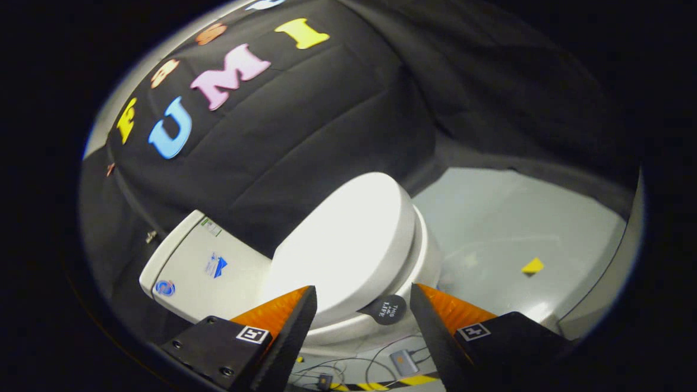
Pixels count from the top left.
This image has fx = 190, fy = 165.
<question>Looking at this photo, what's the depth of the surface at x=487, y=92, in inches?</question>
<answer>The surface at x=487, y=92 sits about 20.0 in away.</answer>
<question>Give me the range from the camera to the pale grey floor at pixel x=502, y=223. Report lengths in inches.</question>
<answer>It's roughly 20.1 in from the lens.</answer>
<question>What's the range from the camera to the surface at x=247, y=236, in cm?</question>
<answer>It's about 92.8 cm away.</answer>
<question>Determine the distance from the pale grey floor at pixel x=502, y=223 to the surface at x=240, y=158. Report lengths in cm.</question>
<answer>That's roughly 108.9 cm.</answer>
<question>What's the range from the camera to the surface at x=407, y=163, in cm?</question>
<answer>Close to 96.6 cm.</answer>
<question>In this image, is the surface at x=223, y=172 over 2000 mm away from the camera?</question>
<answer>no</answer>
